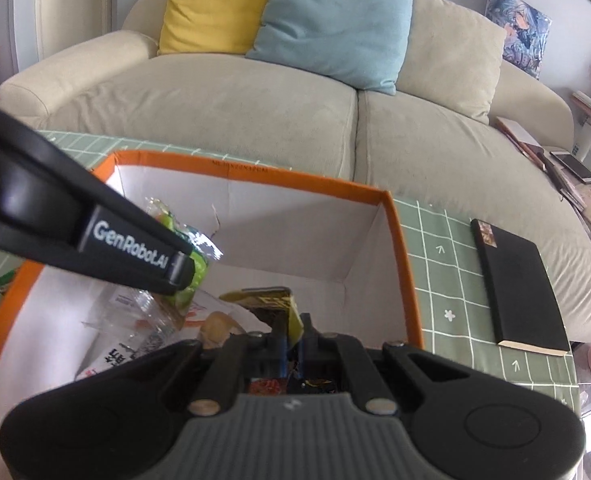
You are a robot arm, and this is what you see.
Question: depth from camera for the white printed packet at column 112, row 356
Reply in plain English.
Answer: The distance between the lens and the white printed packet at column 112, row 356 is 185 mm.

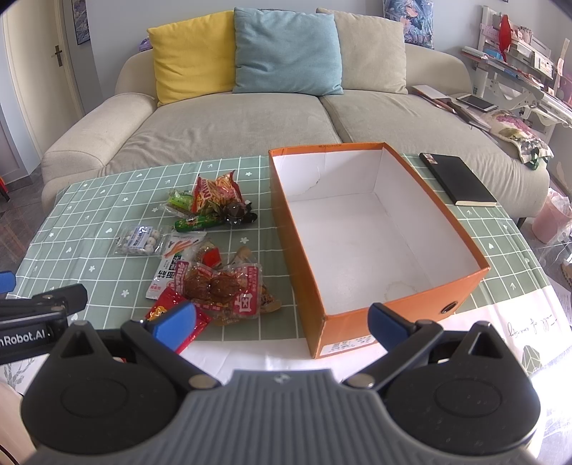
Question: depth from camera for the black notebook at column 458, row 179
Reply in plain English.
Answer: The distance between the lens and the black notebook at column 458, row 179 is 549 mm.

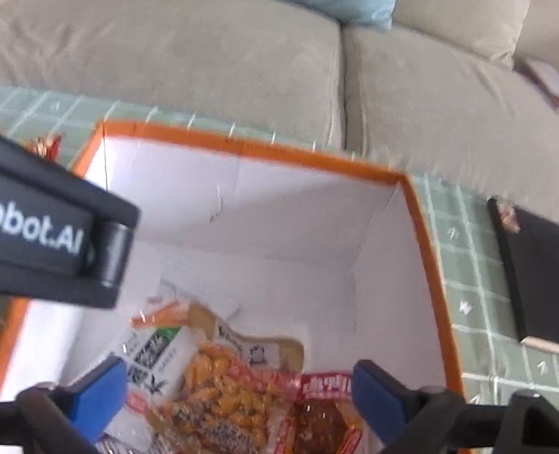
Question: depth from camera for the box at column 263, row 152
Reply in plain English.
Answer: The distance between the lens and the box at column 263, row 152 is 287 mm.

